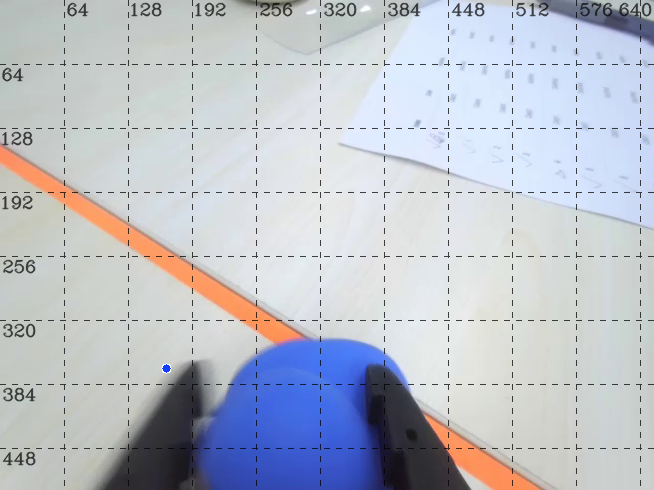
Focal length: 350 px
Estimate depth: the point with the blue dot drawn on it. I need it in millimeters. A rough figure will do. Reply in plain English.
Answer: The depth of the point with the blue dot drawn on it is 145 millimeters.
